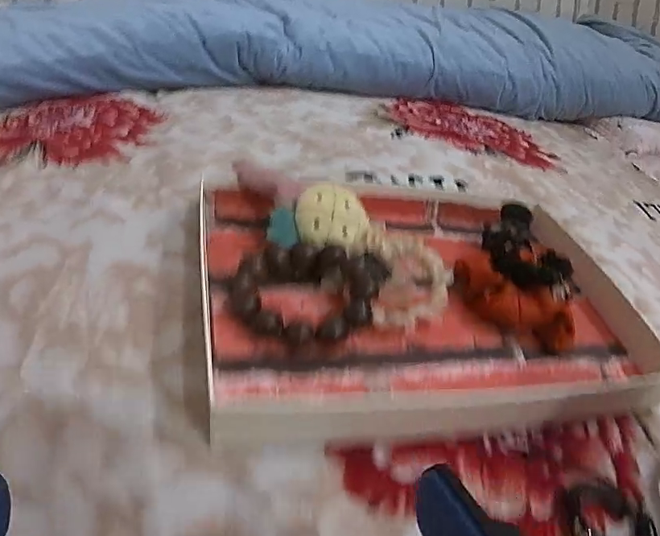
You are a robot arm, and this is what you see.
### between the spot at (174, 106) and the spot at (467, 241) which is further from camera
The spot at (174, 106).

### Which object has the greater depth, the spot at (381, 55) or the spot at (524, 410)?
The spot at (381, 55).

### Compute the depth of the spot at (231, 368) in camera coordinates. A rough figure will do.
Around 268 mm.

### What distance separates the spot at (183, 193) from the camera? A rough figure will do.
Around 435 mm.

